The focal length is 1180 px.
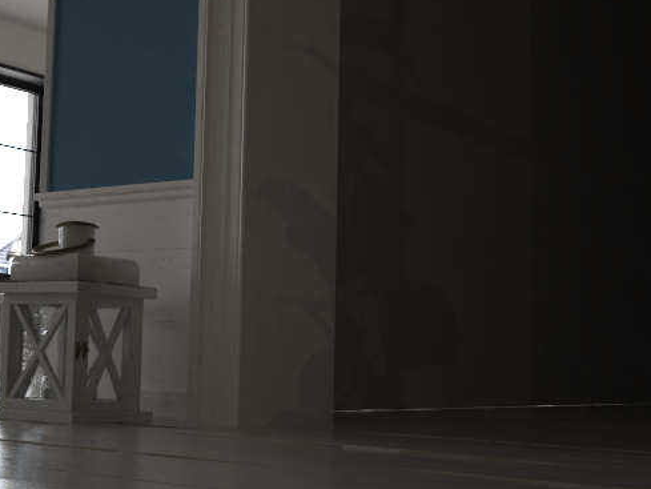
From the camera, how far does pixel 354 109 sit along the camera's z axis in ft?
13.5

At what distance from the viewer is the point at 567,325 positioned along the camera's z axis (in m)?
5.71

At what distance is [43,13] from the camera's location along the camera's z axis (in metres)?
9.63

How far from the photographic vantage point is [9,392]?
9.00ft

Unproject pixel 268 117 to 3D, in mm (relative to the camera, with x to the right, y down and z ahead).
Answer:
(-141, -311, 2892)

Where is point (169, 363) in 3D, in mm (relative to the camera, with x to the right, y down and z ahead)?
(-385, 293, 2896)

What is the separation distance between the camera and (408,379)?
172 inches

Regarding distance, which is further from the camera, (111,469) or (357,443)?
(357,443)

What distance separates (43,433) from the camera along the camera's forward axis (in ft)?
7.43

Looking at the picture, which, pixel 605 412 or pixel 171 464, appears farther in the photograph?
pixel 605 412

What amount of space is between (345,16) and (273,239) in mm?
1441

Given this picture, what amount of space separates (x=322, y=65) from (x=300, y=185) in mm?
346

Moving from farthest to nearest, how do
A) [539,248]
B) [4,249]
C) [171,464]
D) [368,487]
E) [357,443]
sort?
[4,249] > [539,248] > [357,443] > [171,464] > [368,487]

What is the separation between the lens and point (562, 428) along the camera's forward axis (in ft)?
10.9

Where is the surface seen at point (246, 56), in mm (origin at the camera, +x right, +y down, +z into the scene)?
(-189, -452, 2827)

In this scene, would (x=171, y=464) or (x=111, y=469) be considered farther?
(x=171, y=464)

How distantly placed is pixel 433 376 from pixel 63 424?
2.17m

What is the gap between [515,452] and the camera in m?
2.27

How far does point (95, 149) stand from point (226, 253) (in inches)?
22.0

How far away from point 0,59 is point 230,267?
25.1 ft

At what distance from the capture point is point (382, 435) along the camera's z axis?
8.86ft

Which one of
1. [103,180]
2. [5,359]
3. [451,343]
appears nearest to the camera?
[5,359]

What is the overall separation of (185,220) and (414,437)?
0.78 metres
